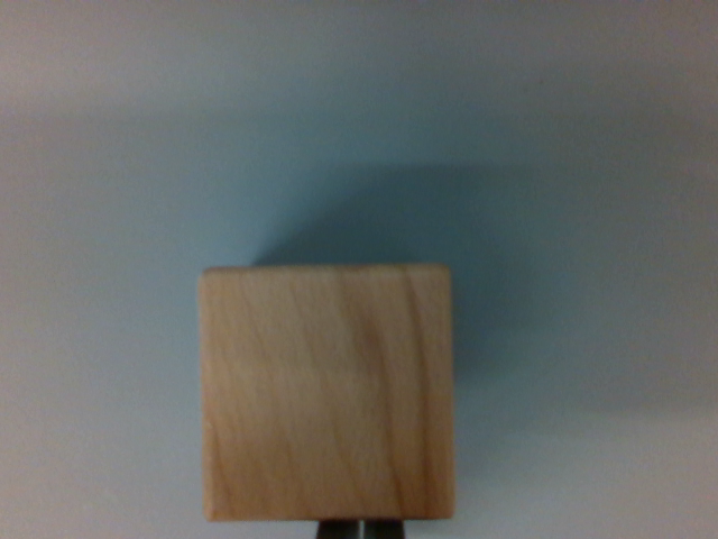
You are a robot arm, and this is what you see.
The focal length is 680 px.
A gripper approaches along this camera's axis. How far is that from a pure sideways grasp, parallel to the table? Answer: Approximately 88 degrees.
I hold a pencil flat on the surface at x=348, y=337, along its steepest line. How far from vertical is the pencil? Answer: Approximately 88 degrees.
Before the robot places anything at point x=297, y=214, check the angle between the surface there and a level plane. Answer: Approximately 0 degrees.
